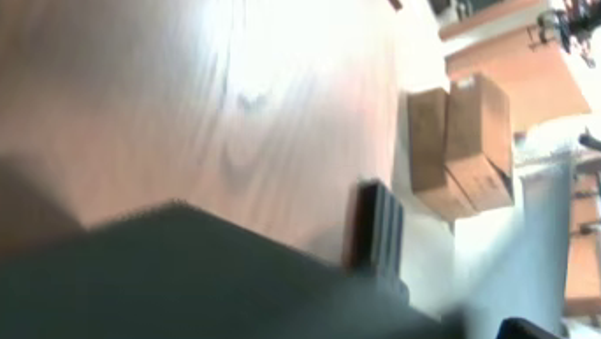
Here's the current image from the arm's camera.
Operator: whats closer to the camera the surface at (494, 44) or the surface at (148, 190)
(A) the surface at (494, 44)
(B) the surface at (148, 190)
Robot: B
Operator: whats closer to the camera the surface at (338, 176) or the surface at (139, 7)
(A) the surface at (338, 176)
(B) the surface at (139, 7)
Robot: B
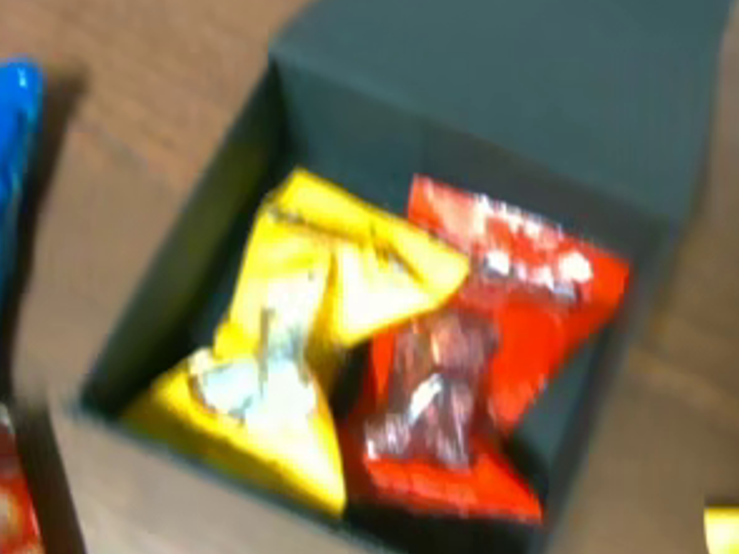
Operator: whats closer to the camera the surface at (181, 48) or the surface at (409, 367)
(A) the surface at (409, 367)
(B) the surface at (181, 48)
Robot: A
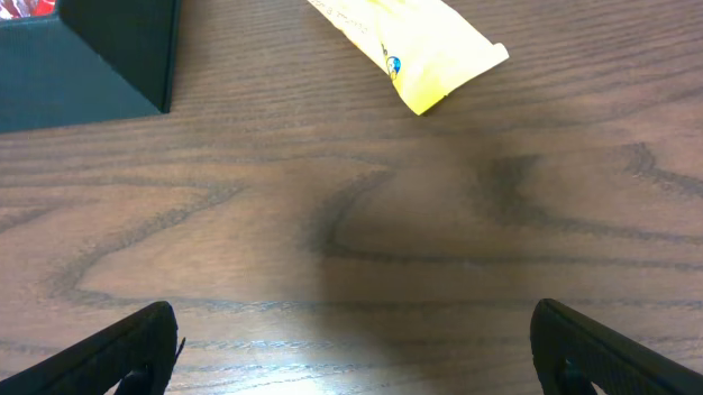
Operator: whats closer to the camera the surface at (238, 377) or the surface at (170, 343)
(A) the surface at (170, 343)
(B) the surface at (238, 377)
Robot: A
